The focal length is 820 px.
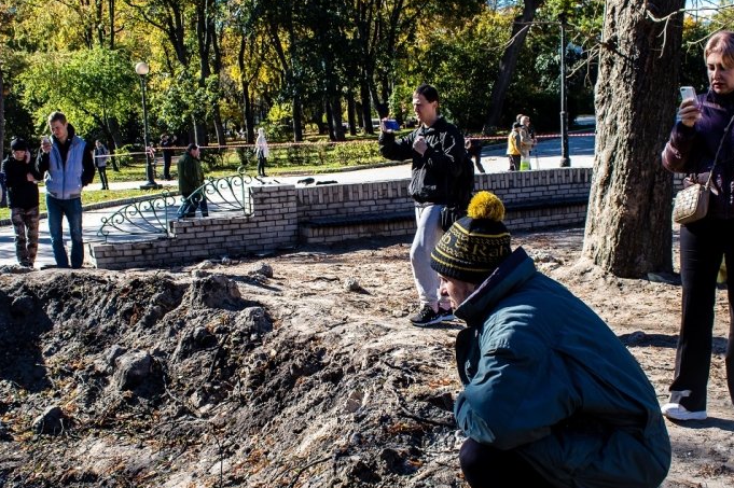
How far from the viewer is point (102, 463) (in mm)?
4592

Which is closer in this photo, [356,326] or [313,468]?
[313,468]

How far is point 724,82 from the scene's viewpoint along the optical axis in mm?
3974

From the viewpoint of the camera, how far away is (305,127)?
5264 centimetres

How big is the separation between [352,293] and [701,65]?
110ft

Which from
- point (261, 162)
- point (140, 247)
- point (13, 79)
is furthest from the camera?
point (13, 79)

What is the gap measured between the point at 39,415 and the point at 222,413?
145 cm

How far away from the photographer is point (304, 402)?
4.55 m

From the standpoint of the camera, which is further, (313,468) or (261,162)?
(261,162)

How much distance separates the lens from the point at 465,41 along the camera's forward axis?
38.2 meters

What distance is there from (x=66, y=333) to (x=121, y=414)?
1.50 meters

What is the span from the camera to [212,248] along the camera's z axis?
10.1 metres

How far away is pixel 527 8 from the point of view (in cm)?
3159

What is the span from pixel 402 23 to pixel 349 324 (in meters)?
34.8

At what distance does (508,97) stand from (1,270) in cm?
3394

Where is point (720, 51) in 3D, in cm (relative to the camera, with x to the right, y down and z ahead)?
(163, -89, 389)

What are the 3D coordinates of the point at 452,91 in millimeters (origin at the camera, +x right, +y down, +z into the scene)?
(3797, -6832, 37276)

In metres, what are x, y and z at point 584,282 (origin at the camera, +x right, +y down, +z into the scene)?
(1.94, 0.35, 7.38)

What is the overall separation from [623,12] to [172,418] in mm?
5122

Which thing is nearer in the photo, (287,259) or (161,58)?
(287,259)

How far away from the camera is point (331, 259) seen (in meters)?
9.63

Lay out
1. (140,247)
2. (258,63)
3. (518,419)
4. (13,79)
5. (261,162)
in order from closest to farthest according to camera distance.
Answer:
(518,419)
(140,247)
(261,162)
(13,79)
(258,63)

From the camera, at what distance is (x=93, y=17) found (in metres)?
39.5
